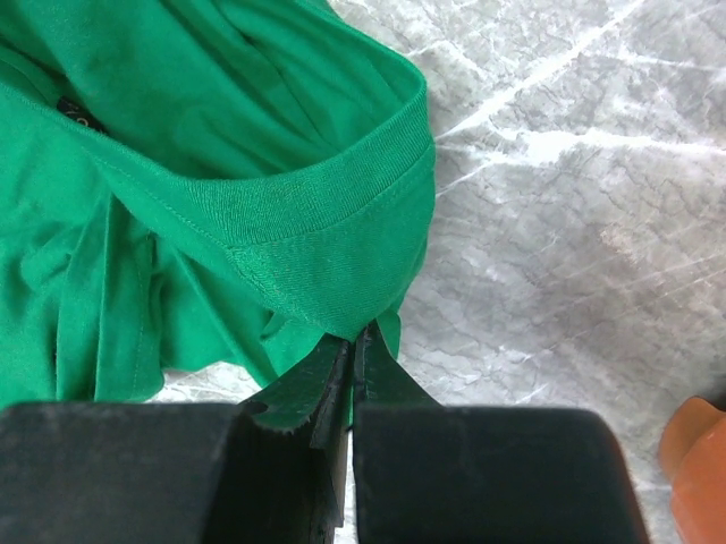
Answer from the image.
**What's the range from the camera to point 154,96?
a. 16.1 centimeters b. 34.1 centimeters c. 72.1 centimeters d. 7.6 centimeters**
a

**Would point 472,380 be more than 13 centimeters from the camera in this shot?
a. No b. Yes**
b

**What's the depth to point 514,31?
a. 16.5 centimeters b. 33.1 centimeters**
a

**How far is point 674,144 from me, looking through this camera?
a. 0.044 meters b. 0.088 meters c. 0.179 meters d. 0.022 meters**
c

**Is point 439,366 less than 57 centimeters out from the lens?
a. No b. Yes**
b

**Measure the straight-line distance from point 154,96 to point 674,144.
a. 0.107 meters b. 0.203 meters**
b

